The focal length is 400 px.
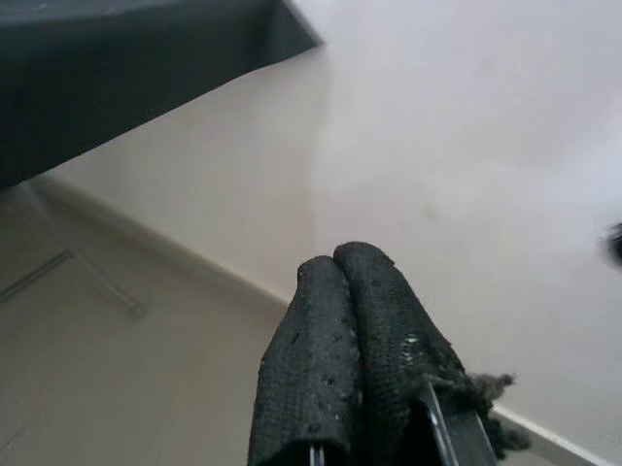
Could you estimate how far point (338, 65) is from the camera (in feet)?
1.936

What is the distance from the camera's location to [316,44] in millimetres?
583

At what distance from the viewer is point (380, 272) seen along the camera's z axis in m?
0.079

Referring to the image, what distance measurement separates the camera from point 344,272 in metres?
0.085

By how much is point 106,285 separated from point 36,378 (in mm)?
223

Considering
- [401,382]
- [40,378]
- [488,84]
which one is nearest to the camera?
[401,382]

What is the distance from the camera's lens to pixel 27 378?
2.633 ft

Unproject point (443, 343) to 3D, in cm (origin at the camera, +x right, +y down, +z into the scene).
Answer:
(2.1, 1.8, 6.4)

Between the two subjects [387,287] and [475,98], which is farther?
[475,98]

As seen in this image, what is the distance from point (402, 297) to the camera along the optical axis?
71 millimetres

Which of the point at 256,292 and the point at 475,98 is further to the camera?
the point at 256,292

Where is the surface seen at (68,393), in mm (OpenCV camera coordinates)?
(-498, 333, 799)

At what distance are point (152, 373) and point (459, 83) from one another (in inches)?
30.97

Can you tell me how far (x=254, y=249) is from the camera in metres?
0.881

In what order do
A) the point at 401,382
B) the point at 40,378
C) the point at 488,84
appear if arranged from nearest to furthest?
the point at 401,382 → the point at 488,84 → the point at 40,378

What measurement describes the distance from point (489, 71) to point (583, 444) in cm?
79.4

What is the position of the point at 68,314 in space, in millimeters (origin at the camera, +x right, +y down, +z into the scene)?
(-537, 184, 863)

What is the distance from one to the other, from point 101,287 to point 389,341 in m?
1.006

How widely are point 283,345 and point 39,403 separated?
97.1 centimetres

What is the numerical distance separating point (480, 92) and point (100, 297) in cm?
87.6

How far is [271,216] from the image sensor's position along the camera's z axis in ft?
2.670

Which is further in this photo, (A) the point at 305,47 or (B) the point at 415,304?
(A) the point at 305,47

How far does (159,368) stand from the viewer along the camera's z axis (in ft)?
2.714
